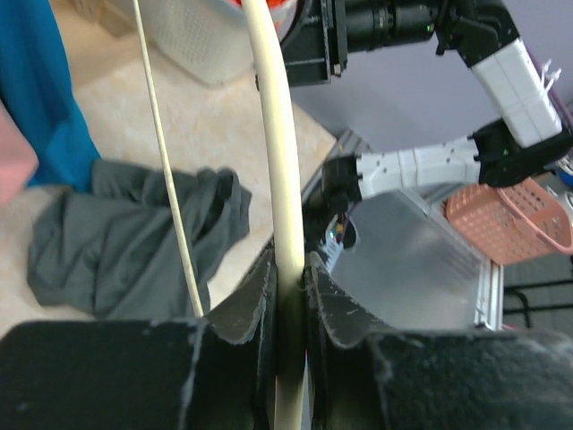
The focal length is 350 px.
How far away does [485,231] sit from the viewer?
91.2 cm

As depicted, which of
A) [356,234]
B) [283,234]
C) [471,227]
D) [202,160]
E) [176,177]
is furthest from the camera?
[471,227]

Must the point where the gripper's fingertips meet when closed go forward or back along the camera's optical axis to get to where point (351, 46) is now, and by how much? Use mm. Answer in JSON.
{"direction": "forward", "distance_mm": 237}

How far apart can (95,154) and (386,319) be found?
23.49 inches

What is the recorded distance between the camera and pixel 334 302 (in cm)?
9.2

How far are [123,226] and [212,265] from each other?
13.4cm

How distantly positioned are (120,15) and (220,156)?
32.0 cm

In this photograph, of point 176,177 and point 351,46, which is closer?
point 351,46

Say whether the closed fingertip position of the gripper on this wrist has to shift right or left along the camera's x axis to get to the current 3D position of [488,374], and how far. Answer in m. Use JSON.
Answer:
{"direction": "right", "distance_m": 0.016}

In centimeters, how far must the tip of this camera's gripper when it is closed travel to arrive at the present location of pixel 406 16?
34.4

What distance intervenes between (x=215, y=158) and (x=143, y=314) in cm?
33.2

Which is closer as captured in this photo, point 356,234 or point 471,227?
point 356,234

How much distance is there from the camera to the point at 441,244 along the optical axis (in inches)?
35.29

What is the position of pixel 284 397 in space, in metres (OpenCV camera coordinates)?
(-0.002, 0.062, 0.118)

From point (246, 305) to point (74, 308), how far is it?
45.5 centimetres

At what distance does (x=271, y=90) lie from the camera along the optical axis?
0.12 metres

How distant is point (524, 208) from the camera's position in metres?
0.99

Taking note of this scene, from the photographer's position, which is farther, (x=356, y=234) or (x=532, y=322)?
(x=532, y=322)

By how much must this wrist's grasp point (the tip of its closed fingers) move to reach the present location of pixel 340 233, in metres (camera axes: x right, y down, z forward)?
(0.103, 0.018, 0.587)

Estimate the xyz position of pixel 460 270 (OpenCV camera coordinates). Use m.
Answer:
(0.431, 0.141, 0.884)

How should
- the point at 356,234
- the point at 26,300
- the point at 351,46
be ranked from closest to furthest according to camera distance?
the point at 351,46, the point at 26,300, the point at 356,234

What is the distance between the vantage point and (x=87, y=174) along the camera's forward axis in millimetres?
516

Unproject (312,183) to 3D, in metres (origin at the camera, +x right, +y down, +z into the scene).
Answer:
(0.046, -0.071, 0.772)

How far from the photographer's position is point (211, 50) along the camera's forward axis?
671 mm

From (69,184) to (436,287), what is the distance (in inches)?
29.71

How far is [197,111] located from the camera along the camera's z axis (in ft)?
2.31

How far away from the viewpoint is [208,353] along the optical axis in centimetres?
4.0
